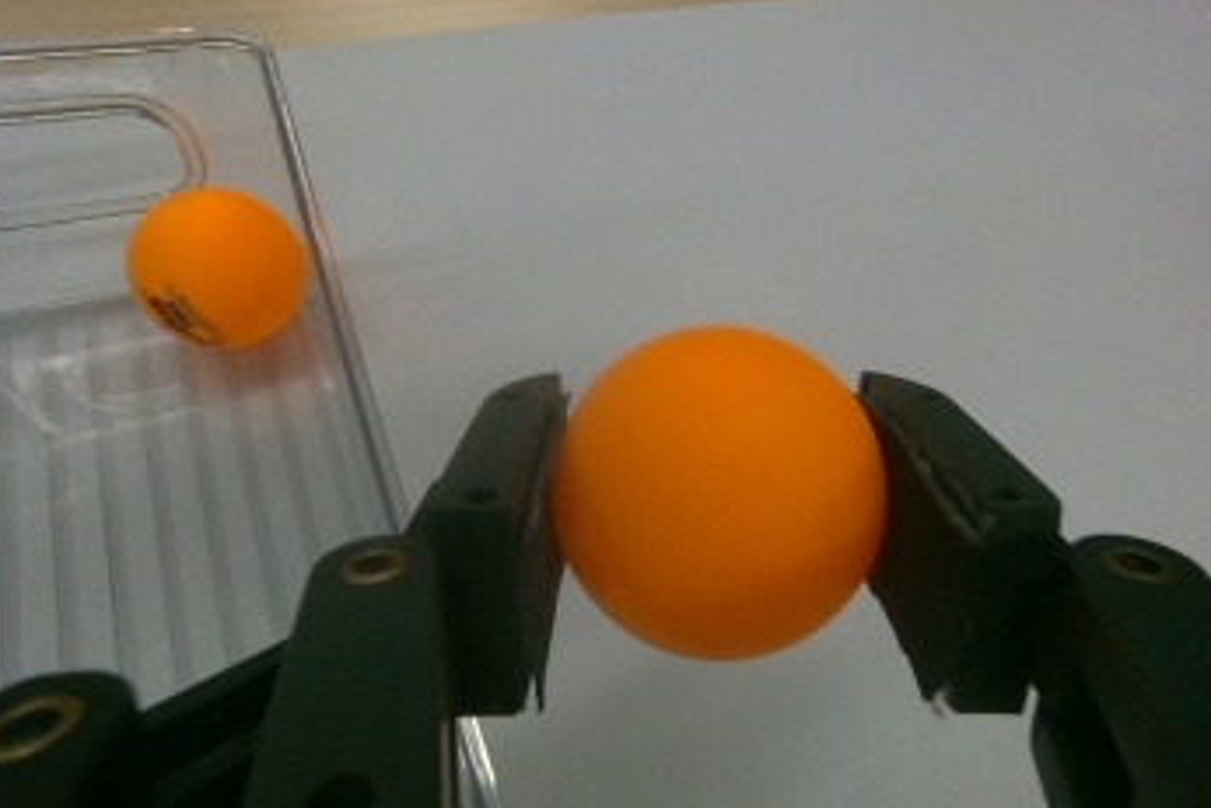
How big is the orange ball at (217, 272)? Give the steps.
Actual size ≈ 3.8 cm
Edges: (217, 190), (217, 348)
Apparent size = 348 − 190 = 158 px
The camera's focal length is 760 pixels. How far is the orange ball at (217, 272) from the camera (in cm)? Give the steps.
Depth = focal length × actual size ÷ apparent size = 760 × 3.8 ÷ 158 = 18.3 cm
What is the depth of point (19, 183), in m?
0.226
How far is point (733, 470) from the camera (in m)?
0.069
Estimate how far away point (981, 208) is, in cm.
30.2
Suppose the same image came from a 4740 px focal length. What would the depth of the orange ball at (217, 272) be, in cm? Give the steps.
Depth = focal length × actual size ÷ apparent size = 4740 × 3.8 ÷ 158 = 114.0 cm
